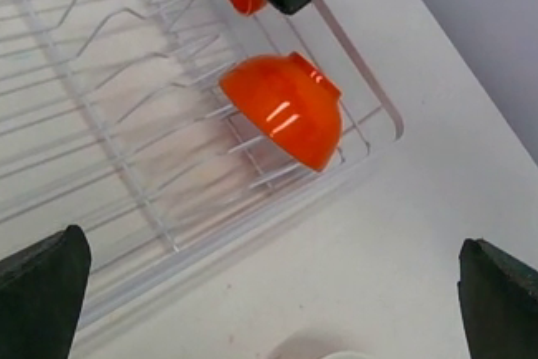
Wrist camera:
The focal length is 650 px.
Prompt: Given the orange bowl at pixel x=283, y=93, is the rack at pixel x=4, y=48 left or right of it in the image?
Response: Left.

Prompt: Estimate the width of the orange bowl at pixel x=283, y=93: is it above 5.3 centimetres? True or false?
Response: True.

